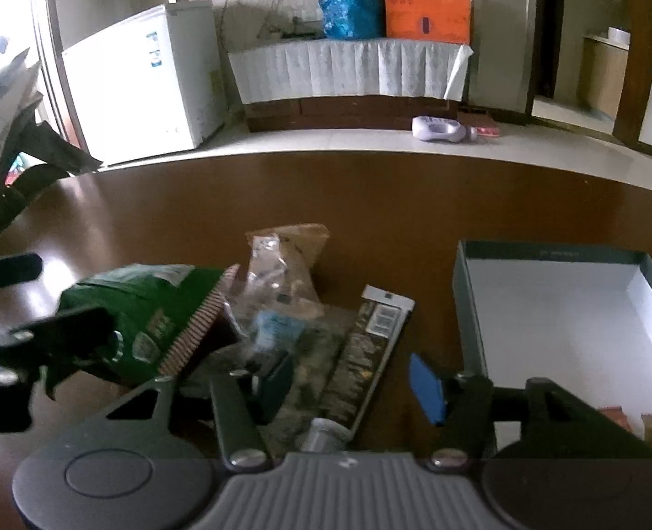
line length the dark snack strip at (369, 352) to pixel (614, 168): 217 cm
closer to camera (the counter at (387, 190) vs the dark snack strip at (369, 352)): the dark snack strip
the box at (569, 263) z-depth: 20 cm
